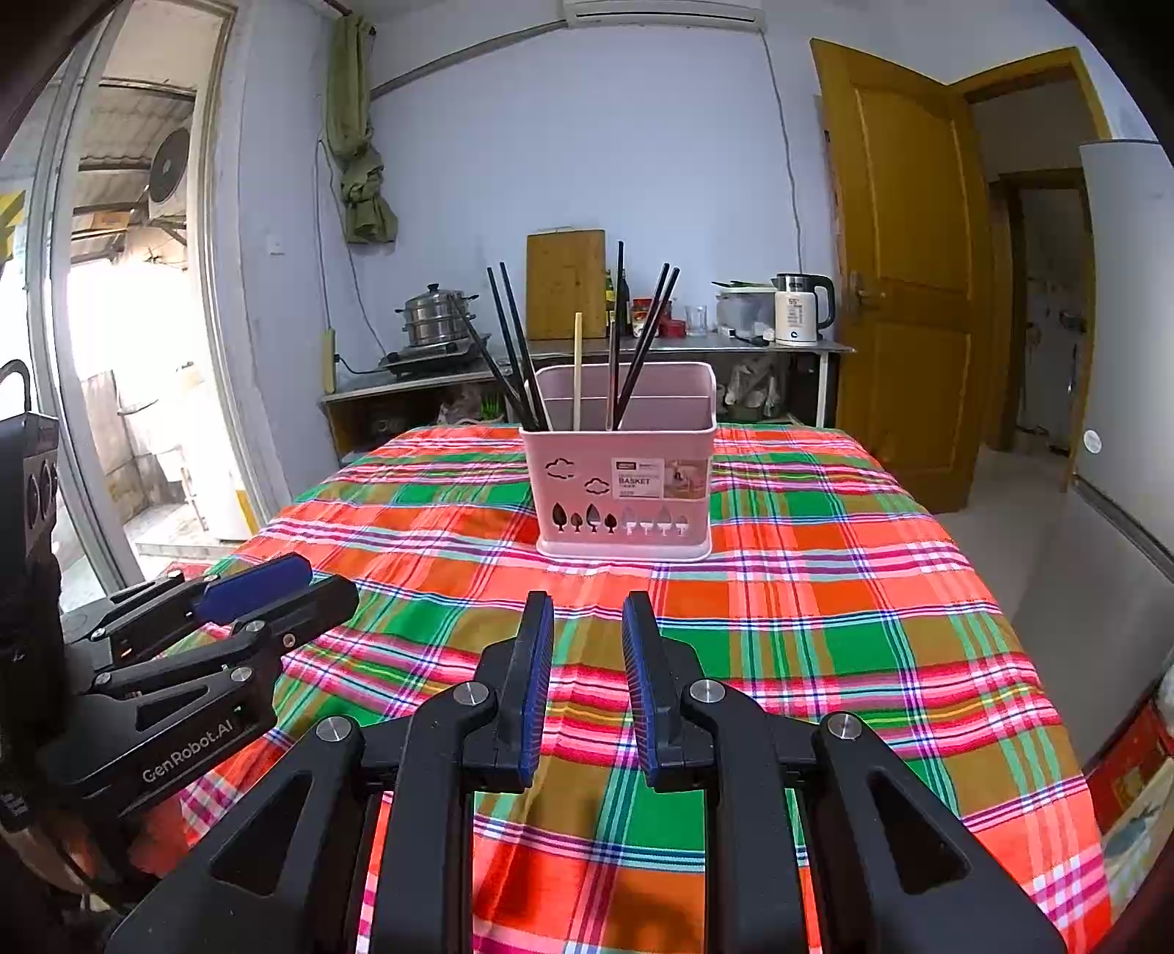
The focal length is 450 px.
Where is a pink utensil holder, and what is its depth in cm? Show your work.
Pixel: (629, 492)
Edge pixels: (526, 461), (711, 461)
Apparent span = 711 - 526 = 185 px
Actual span ~ 13.8 cm
Distance = focal length * actual span / apparent span = 450 * 13.8 / 185 = 33.6 cm
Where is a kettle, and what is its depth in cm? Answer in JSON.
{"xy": [797, 306], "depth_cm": 120.9}
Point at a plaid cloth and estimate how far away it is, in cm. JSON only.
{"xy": [829, 597], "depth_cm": 28.0}
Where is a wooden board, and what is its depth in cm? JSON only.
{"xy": [564, 263], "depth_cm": 157.8}
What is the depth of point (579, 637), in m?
0.282
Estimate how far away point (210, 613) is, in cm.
13.0
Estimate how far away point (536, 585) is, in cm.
33.5
